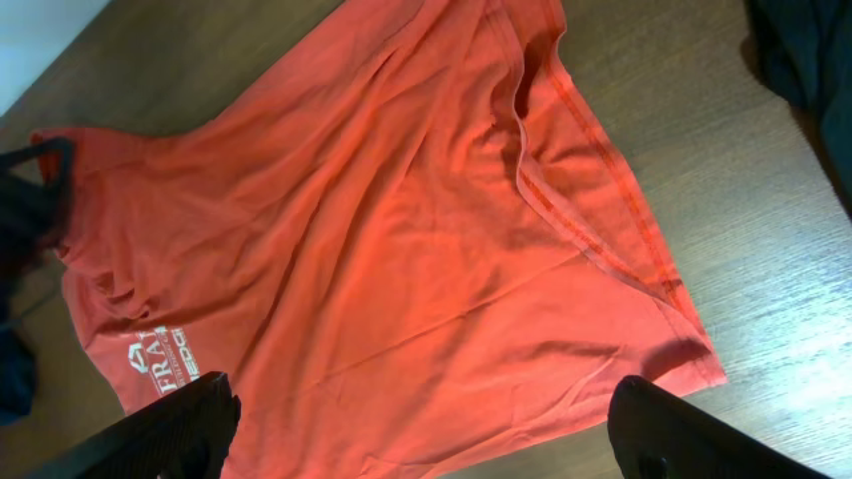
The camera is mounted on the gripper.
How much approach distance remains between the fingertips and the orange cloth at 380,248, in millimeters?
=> 305
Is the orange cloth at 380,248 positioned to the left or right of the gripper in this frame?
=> left
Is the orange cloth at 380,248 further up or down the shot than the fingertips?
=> up
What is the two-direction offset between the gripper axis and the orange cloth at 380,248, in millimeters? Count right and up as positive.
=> (-43, -111)
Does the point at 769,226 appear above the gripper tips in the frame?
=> yes
